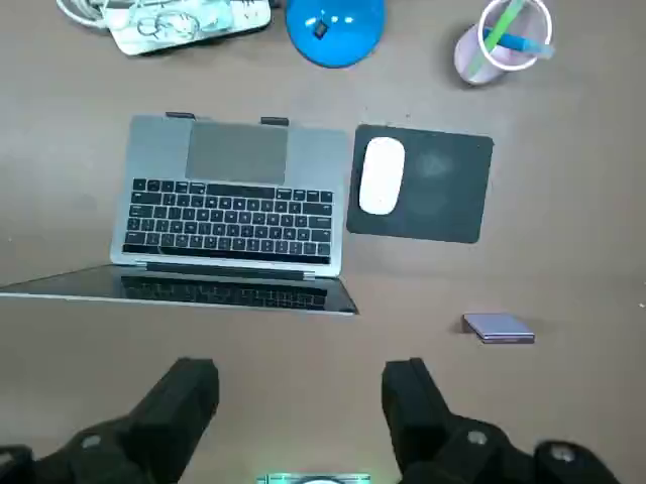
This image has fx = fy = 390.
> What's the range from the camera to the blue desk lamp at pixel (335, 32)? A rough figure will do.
55 cm.
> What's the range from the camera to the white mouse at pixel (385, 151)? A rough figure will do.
56 cm.
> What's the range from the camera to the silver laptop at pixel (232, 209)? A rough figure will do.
53 cm.
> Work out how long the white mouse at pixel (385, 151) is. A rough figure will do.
11 cm.
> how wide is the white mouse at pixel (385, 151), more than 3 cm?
Yes.
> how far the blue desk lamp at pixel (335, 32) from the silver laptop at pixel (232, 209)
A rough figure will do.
29 cm.
